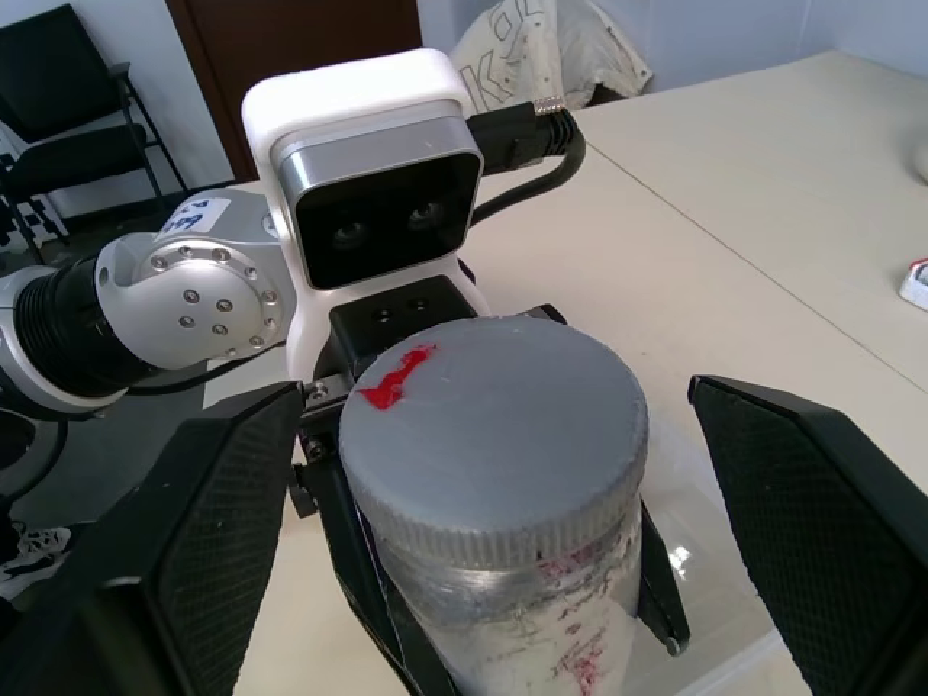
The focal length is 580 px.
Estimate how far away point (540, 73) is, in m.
1.172
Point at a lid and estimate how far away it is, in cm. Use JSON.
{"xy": [495, 434], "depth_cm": 8.5}
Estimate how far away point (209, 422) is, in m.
0.076
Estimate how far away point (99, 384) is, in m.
0.241
